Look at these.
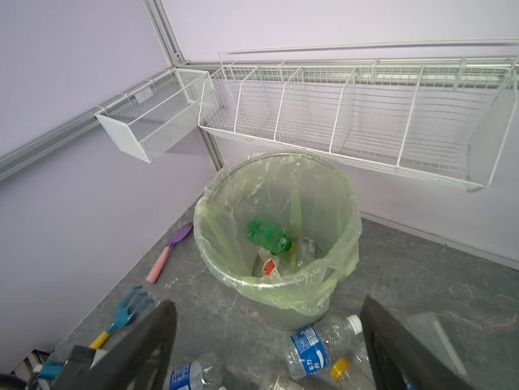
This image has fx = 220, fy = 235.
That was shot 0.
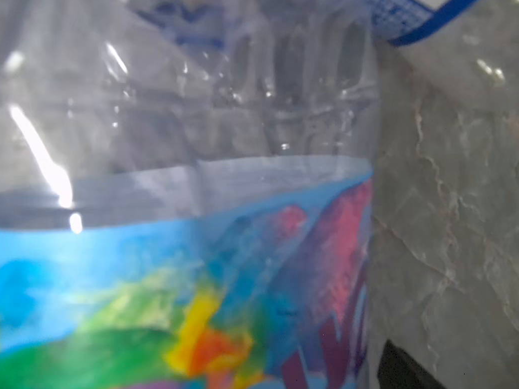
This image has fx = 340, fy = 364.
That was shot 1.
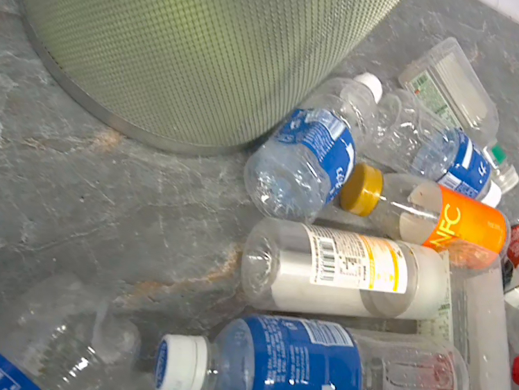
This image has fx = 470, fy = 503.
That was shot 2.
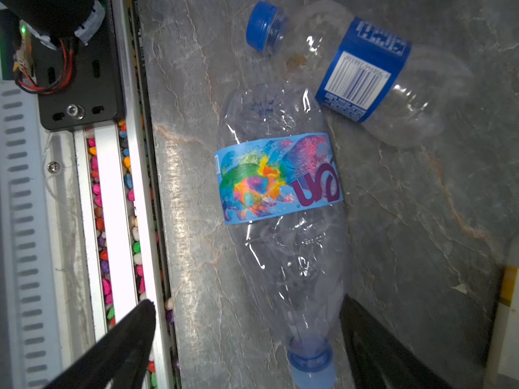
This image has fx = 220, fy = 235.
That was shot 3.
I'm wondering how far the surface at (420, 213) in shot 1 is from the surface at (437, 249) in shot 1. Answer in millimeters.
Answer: 15 millimetres
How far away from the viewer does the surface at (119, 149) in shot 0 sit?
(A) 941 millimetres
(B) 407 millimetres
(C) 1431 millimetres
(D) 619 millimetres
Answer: D
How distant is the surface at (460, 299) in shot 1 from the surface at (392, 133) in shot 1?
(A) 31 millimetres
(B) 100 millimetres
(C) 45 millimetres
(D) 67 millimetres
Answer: D
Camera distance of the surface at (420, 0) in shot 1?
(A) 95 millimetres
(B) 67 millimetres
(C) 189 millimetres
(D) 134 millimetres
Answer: B
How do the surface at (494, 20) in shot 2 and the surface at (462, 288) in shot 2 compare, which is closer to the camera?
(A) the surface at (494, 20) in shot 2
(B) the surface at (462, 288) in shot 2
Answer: B
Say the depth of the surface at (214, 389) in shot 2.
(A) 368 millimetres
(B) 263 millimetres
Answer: B
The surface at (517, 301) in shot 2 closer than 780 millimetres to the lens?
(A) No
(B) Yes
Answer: B
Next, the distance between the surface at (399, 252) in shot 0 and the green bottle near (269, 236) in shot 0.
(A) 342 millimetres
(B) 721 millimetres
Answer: A
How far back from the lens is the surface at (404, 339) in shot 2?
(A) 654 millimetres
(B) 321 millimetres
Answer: B
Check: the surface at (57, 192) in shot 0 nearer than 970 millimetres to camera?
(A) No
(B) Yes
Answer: B
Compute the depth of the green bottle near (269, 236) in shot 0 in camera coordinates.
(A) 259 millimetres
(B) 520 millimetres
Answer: B
